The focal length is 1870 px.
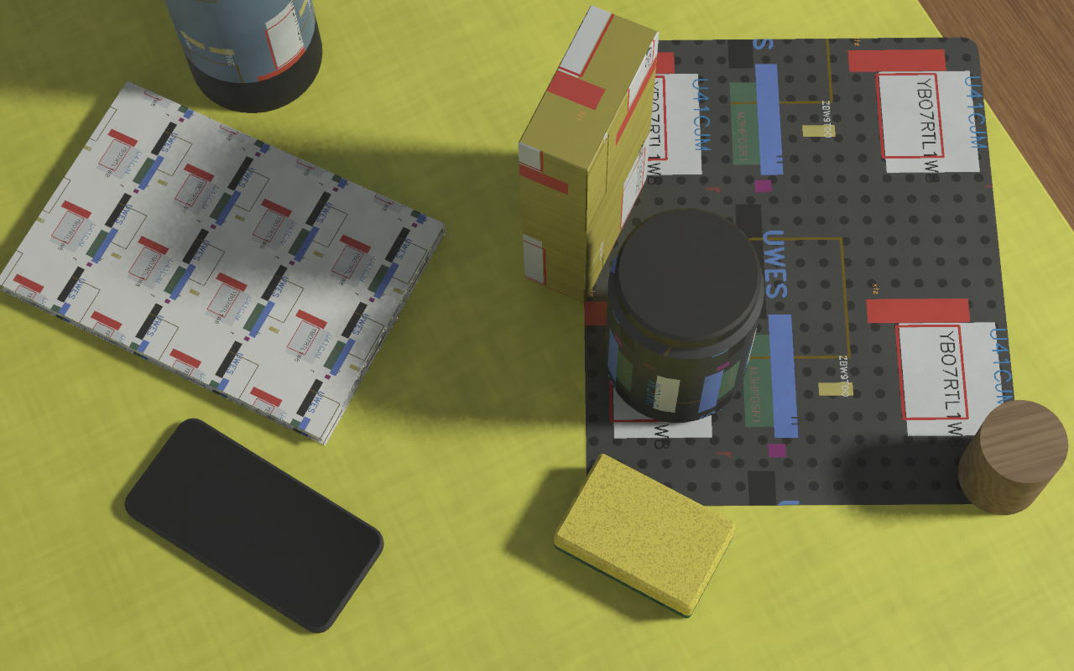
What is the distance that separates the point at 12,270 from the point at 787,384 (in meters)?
0.487

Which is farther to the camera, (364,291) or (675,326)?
(364,291)

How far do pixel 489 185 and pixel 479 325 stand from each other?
97 mm

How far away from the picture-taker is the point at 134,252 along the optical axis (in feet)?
3.848

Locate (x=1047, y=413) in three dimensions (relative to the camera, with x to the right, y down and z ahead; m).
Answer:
(0.292, 0.045, 1.069)

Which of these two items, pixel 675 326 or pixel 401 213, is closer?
pixel 675 326

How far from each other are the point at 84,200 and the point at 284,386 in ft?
0.602

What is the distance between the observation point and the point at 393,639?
1.093 m

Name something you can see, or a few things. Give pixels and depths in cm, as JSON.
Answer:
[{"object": "book", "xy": [224, 261], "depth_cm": 117.0}, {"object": "jar", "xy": [682, 314], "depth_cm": 102.1}]

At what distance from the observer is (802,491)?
3.680ft

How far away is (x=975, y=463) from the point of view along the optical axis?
3.545 ft

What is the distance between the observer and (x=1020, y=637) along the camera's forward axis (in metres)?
1.088

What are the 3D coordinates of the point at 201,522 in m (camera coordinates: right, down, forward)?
(-0.199, 0.111, 1.112)

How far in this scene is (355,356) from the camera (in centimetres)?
114.5

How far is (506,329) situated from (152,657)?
29.0 centimetres

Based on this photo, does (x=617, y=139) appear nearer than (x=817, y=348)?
Yes

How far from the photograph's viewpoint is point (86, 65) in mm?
1238

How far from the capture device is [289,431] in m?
1.141
